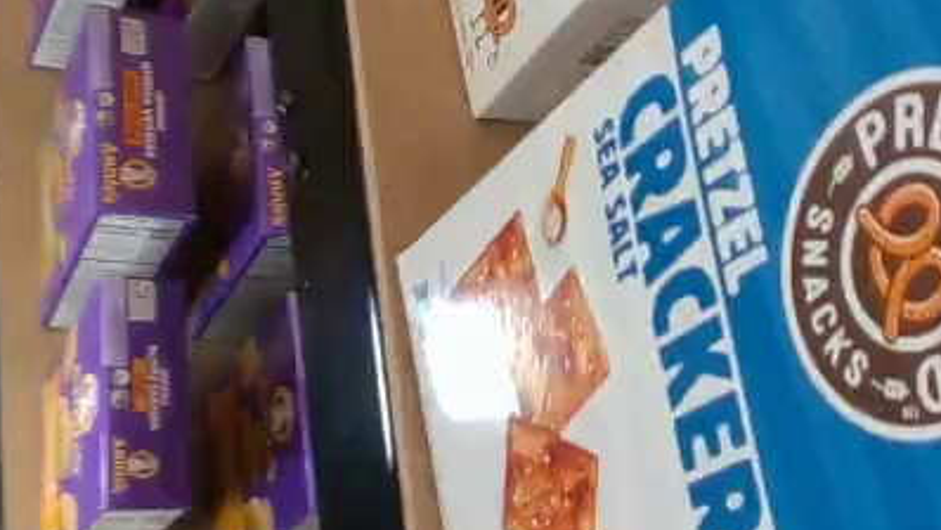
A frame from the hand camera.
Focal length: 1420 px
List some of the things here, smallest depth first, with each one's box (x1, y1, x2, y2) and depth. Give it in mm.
purple snack box: [43, 7, 194, 327]; 835 mm
purple snack box: [189, 38, 293, 341]; 929 mm

